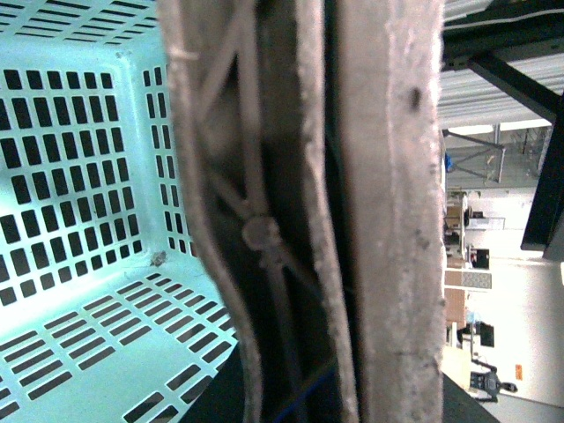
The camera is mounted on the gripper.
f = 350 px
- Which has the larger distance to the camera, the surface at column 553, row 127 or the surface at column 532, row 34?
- That would be the surface at column 532, row 34.
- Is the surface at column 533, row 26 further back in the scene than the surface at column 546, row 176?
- yes
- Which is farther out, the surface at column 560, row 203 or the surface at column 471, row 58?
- I'd go with the surface at column 471, row 58.
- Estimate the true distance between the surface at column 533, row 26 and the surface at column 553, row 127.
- 9.0 inches or so.
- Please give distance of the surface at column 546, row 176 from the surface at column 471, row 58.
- Best guess: 12.0 inches.
